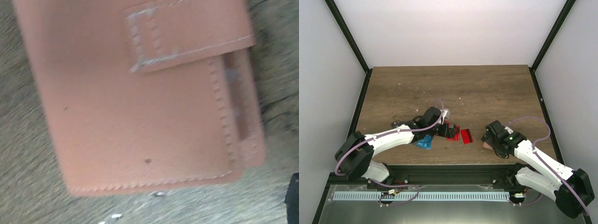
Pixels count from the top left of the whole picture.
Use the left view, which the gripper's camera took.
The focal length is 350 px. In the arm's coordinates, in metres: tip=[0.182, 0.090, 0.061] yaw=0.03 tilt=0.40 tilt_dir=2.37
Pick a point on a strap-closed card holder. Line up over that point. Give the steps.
Strap-closed card holder: pixel (119, 35)
Going straight down, the gripper lands at: (146, 159)
Offset right in the image ~ -0.010 m
Offset up in the image ~ 0.042 m
Image right, in the arm's axes = (cos(yaw), sin(yaw)) = (cos(0.03), sin(0.03)) = (1.000, 0.030)
Image up, in the arm's axes = (-sin(yaw), cos(yaw)) = (-0.030, 1.000)
Move = offset right * image right + offset up * image up = -0.010 * (1.000, 0.030) + 0.042 * (-0.030, 1.000) = (-0.011, 0.042) m
New position = tip + move = (0.182, 0.090) + (-0.011, 0.042) = (0.171, 0.132) m
Length of the move = sqrt((-0.011)**2 + 0.042**2) = 0.043 m
Lined up before moving (within 0.02 m)? 0.043 >= 0.02, so no
